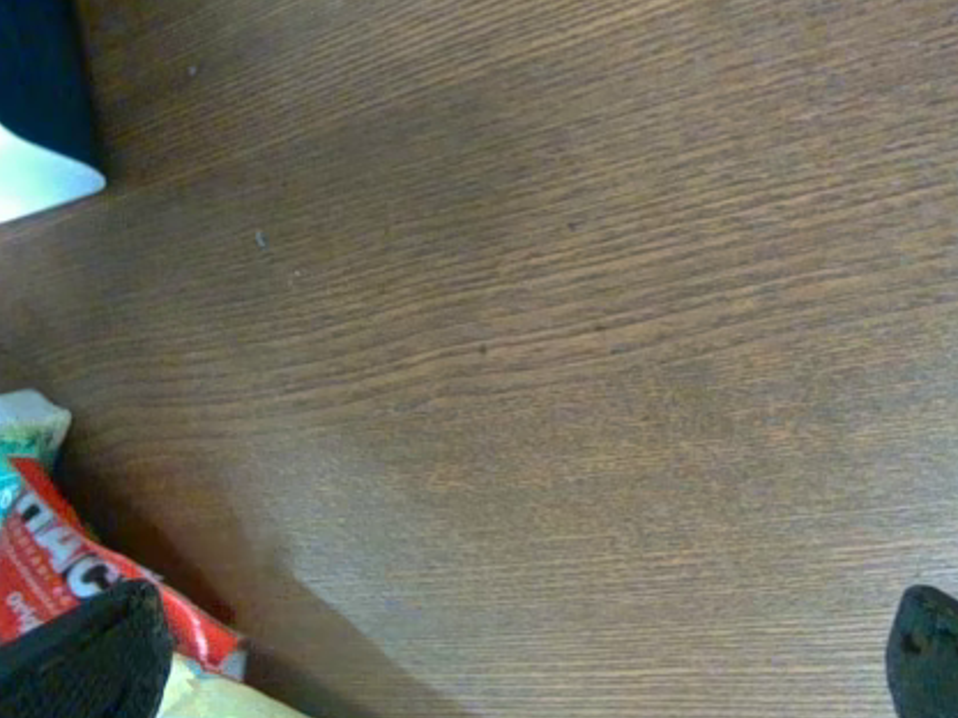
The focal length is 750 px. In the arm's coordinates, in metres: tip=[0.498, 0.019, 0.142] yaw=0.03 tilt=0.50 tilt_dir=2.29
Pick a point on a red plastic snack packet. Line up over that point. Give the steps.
Red plastic snack packet: pixel (42, 569)
Going straight down, the gripper lands at: (682, 439)
Offset right in the image ≈ -0.245 m
Offset up in the image ≈ -0.063 m
Image right, in the arm's axes = (cos(yaw), sin(yaw)) = (cos(0.03), sin(0.03)) = (1.000, 0.030)
Image up, in the arm's axes = (-sin(yaw), cos(yaw)) = (-0.030, 1.000)
Move = offset right × image right + offset up × image up = -0.245 × (1.000, 0.030) + (-0.063) × (-0.030, 1.000) = (-0.243, -0.070) m
New position = tip + move = (0.498, 0.019) + (-0.243, -0.070) = (0.255, -0.051) m
Length of the move = √((-0.243)² + (-0.070)²) = 0.253 m
Lined up before moving (within 0.02 m)? 0.253 ≥ 0.02, so no
